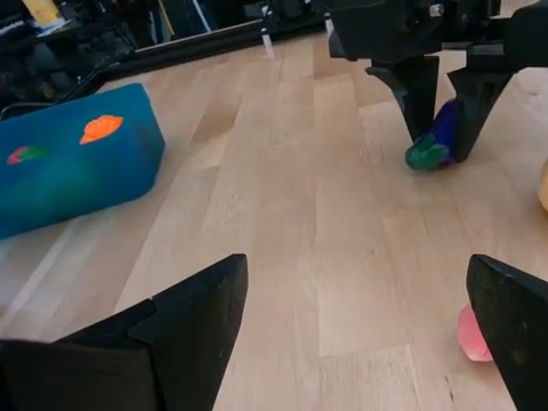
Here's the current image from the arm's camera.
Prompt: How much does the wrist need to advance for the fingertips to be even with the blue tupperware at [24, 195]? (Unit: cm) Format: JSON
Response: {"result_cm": 20.2}

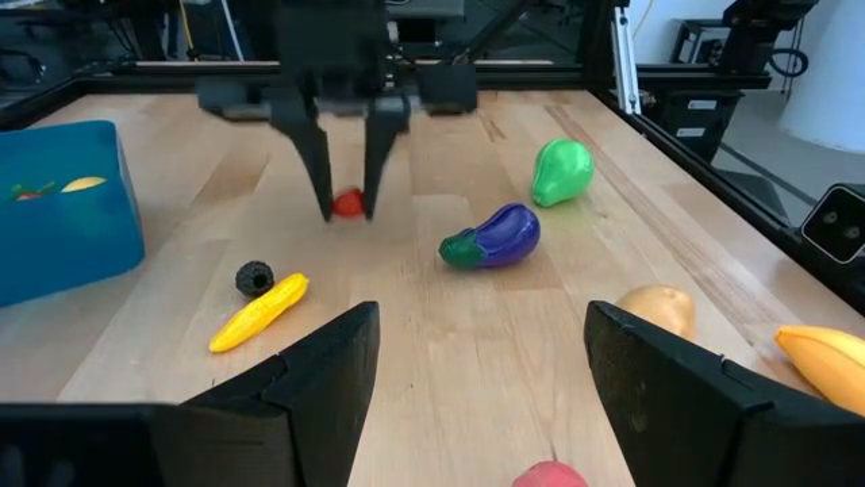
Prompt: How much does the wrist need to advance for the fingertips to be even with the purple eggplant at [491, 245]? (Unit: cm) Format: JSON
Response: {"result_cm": 17.3}

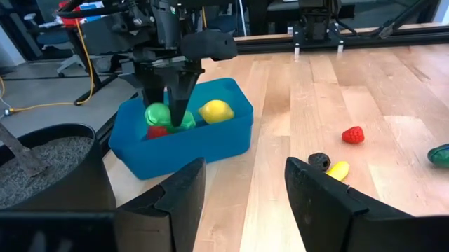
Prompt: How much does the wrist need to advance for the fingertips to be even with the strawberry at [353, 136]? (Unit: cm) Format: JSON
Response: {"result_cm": 18.4}

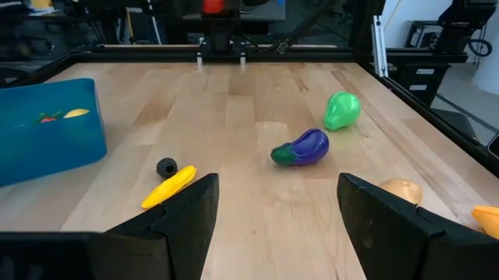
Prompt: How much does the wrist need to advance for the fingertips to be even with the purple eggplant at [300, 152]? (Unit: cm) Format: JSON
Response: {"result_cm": 16.9}

